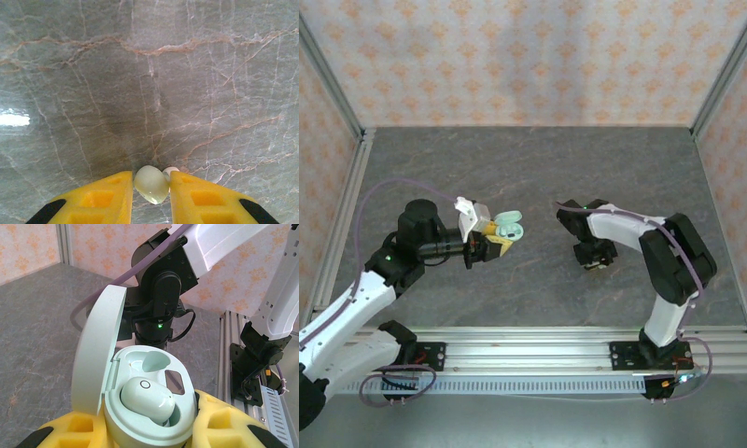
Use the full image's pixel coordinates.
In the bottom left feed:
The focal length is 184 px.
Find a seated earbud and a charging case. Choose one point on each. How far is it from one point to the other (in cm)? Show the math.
Seated earbud: at (147, 399), depth ≈ 6.9 cm
Charging case: at (186, 380), depth ≈ 8.9 cm
Difference across the image ≈ 1.9 cm
Depth difference = 8.9 - 6.9 = 2.0 cm
Straight-line distance = √(difference across the image² + depth difference²) = √(1.9² + 2.0²) = 2.8 cm
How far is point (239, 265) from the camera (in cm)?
62.2
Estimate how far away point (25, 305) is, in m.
0.530
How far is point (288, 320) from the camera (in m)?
0.345
